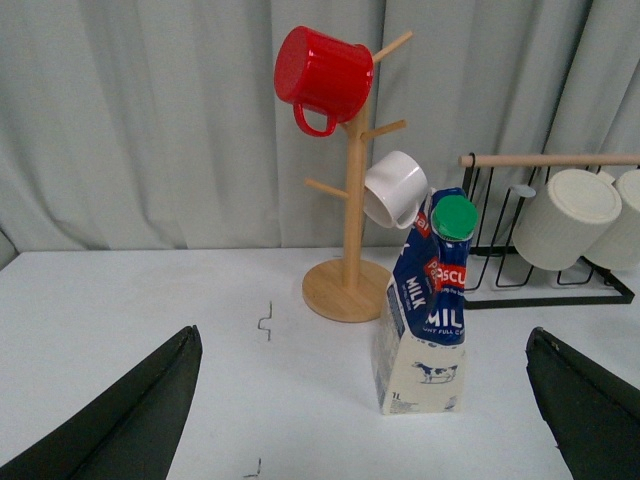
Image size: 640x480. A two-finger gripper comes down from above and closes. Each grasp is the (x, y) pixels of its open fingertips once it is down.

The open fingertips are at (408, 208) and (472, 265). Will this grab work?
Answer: Yes

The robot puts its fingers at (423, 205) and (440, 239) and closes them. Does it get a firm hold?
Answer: No

